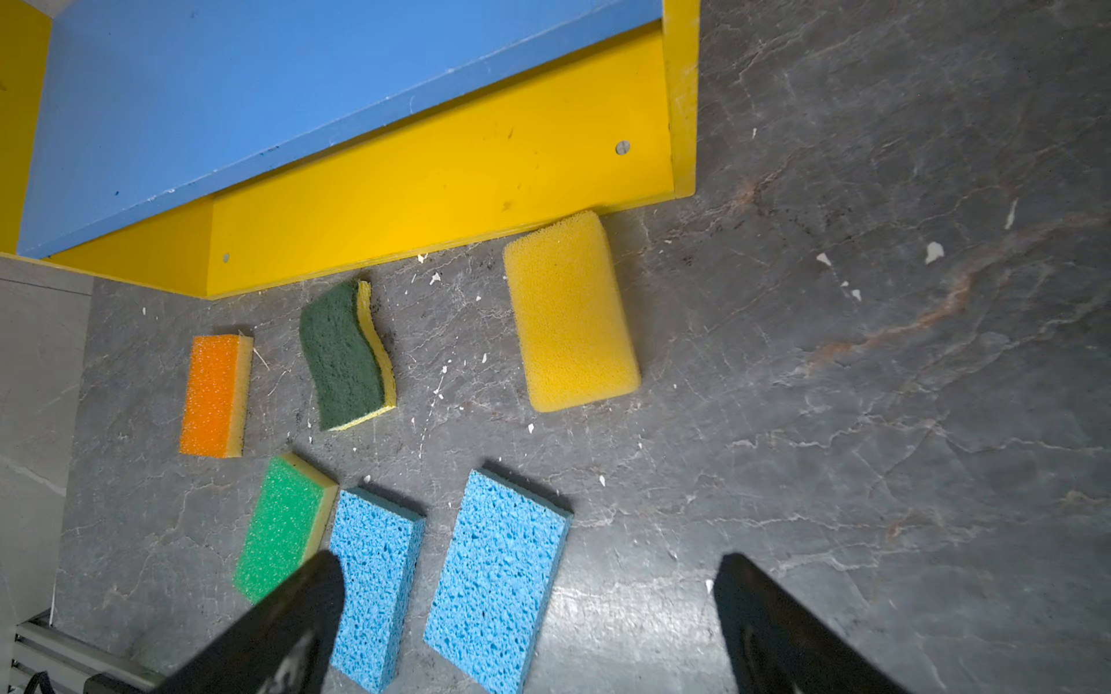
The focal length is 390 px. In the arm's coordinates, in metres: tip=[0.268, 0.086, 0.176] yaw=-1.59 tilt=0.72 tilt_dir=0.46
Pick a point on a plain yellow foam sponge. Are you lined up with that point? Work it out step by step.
Plain yellow foam sponge: at (573, 328)
Going straight down, the gripper lands at: (636, 476)
Gap right in the picture: about -0.032 m
Gap up in the picture: about 0.086 m
Picture right, in the arm's axes = (cos(yaw), sin(yaw)) = (cos(-1.59), sin(-1.59)) = (-0.019, -1.000)
Picture up, in the arm's axes = (-sin(yaw), cos(yaw)) = (1.000, -0.019)
Move = gap right * picture right + gap up * picture up = -0.032 * (-0.019, -1.000) + 0.086 * (1.000, -0.019) = (0.087, 0.030) m
New position = tip + move = (0.268, 0.086) + (0.087, 0.030) = (0.355, 0.116) m
Distance to move = sqrt(0.087^2 + 0.030^2) = 0.092 m
Lined up (within 0.02 m)? 0.092 >= 0.02, so no
